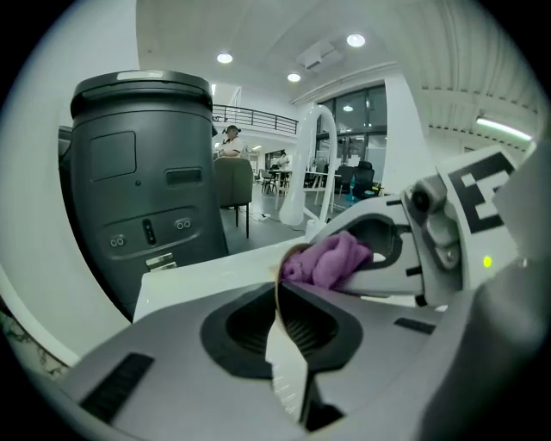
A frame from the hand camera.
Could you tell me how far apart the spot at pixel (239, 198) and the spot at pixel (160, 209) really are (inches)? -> 30.9 inches
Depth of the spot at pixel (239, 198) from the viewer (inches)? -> 43.0 inches
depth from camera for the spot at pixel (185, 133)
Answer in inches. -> 12.4 inches
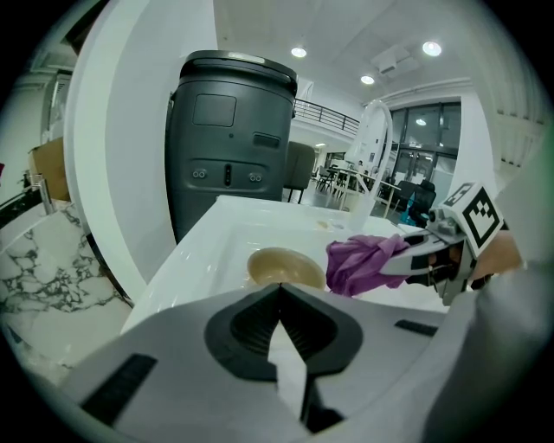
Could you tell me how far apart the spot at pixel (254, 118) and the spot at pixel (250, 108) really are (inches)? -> 1.7 inches
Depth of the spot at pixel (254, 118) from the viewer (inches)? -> 16.7 inches
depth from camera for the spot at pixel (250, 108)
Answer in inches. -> 15.8 inches
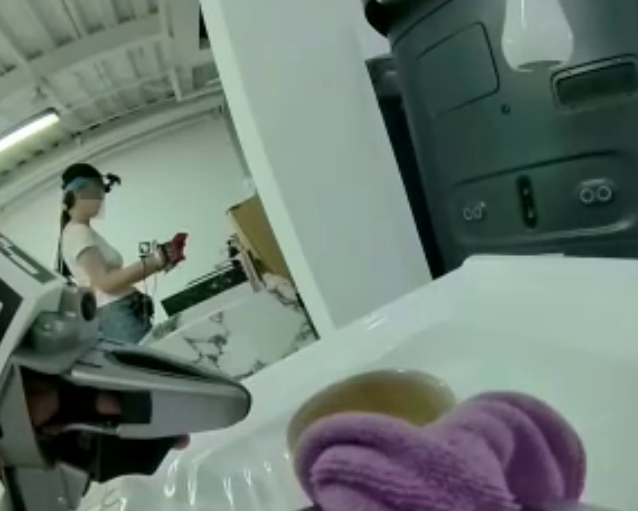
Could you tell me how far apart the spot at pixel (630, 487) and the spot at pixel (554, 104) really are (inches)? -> 19.6 inches
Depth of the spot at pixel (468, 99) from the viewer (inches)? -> 20.4 inches
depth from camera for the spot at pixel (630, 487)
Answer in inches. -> 3.5 inches
